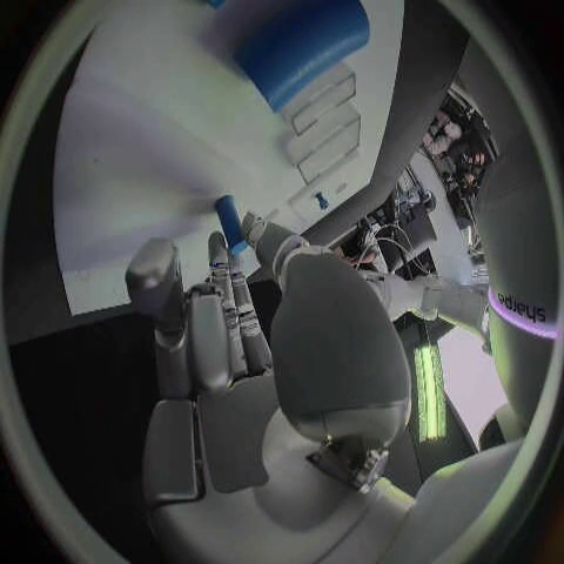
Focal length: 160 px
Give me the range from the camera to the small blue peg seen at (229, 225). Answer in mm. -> Roughly 118mm.
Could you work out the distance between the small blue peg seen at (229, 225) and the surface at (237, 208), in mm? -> Estimated: 52mm.
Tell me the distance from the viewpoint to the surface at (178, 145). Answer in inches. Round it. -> I'd say 3in.
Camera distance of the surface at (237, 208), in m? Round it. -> About 0.16m from the camera.
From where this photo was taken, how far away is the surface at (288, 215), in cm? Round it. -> Roughly 24cm from the viewpoint.
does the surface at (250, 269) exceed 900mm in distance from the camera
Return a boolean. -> false
